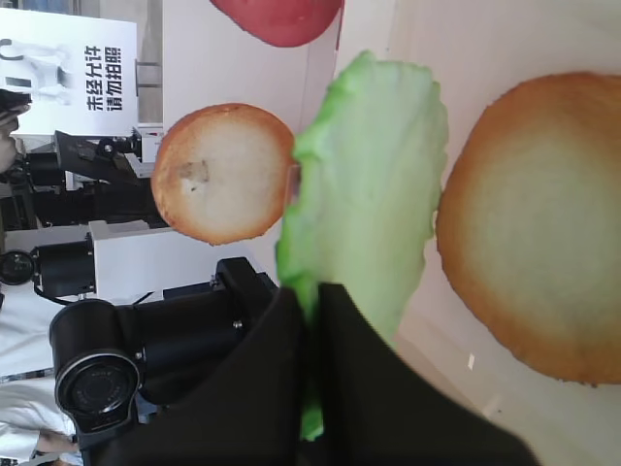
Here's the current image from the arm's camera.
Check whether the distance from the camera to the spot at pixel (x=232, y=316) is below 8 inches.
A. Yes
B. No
B.
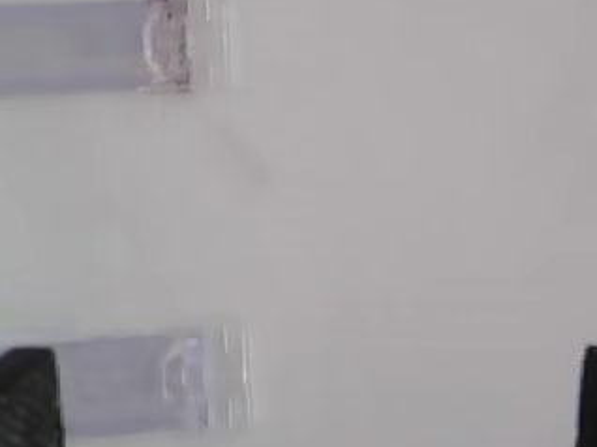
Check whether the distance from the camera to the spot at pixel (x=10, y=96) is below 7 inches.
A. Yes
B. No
B.
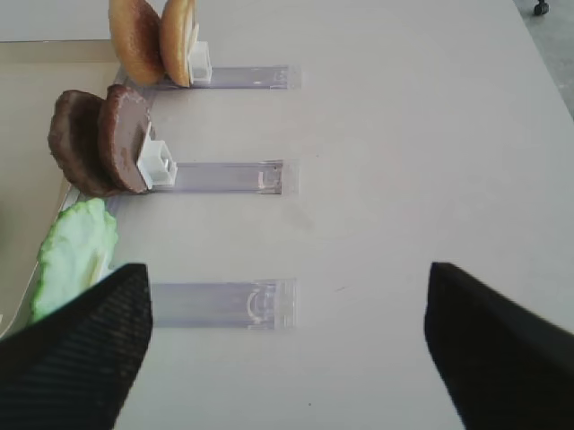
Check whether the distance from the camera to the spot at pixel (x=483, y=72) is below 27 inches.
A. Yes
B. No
A.
